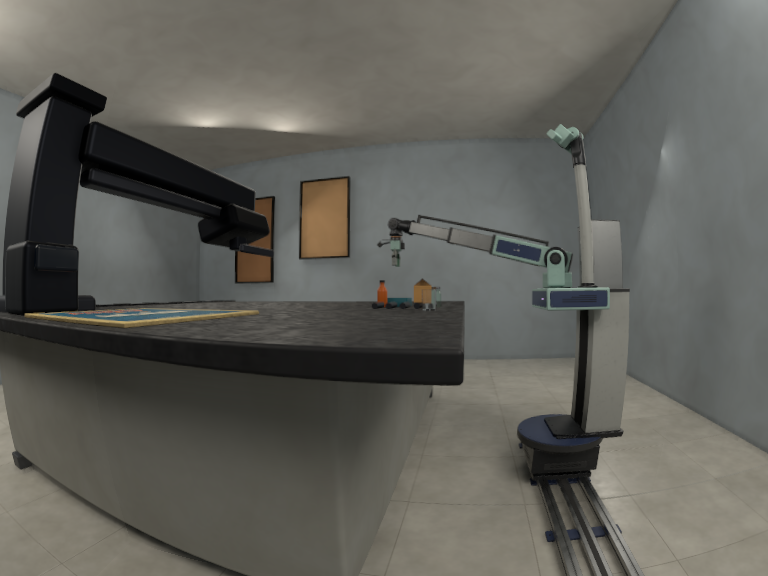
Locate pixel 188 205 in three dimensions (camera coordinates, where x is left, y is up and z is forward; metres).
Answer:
(1.430, 0.604, 2.442)

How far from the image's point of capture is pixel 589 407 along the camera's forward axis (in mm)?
1438

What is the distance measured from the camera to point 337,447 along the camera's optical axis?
0.76m

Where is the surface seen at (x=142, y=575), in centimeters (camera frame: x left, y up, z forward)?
(77.6, -92.4, 77.1)

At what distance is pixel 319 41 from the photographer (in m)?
2.63

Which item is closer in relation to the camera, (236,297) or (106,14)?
(106,14)

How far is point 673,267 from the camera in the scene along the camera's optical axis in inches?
95.02

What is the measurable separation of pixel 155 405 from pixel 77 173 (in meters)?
1.53

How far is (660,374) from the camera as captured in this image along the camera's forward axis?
2579 mm

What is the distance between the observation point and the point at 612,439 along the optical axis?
184.0 centimetres

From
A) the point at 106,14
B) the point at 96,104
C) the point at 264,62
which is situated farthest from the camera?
the point at 264,62

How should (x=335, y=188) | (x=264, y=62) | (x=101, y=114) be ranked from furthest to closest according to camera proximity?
1. (x=335, y=188)
2. (x=101, y=114)
3. (x=264, y=62)

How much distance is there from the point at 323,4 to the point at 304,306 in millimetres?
2186

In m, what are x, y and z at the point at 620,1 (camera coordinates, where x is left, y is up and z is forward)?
(-1.726, 2.091, 1.774)

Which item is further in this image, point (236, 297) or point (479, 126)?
point (236, 297)

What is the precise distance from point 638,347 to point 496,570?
304.6cm

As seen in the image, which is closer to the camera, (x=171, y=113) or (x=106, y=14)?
(x=106, y=14)

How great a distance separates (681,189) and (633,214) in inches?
38.43

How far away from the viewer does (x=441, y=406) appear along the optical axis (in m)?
2.82

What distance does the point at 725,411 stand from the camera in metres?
1.60

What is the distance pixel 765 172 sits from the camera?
1.21m

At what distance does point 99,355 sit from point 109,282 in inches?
154.57

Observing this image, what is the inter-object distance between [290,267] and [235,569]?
187.31 inches
